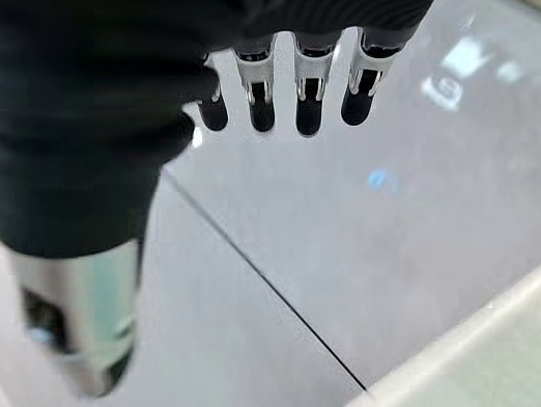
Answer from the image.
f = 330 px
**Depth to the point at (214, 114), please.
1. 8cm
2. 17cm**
2

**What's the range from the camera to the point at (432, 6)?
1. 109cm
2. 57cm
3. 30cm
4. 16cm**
2

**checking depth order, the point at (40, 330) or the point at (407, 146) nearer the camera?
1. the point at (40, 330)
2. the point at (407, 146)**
1

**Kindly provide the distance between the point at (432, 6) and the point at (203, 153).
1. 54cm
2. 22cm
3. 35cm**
1

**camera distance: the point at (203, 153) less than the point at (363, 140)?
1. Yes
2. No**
2

